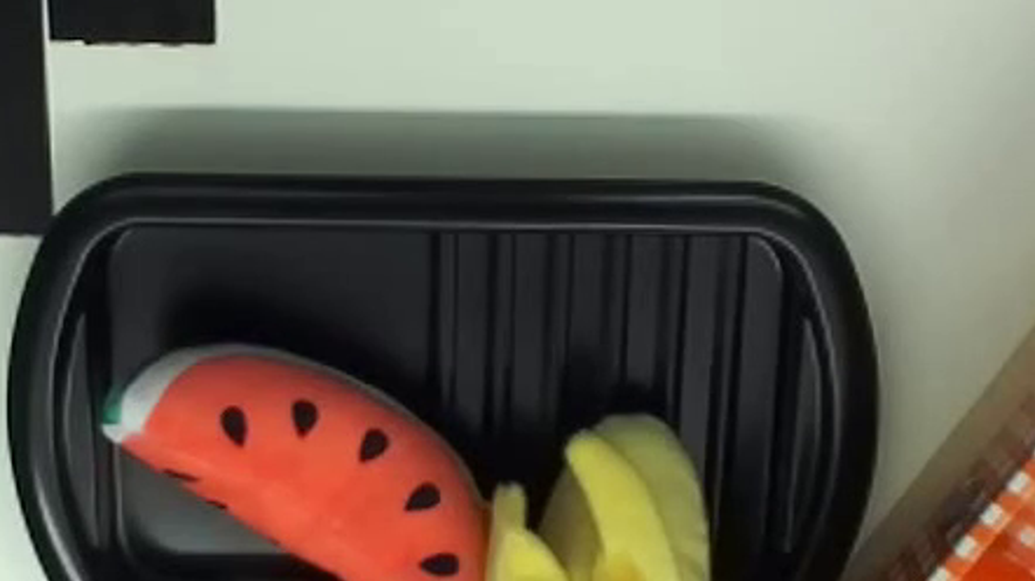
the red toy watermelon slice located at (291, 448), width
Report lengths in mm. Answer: About 53 millimetres across.
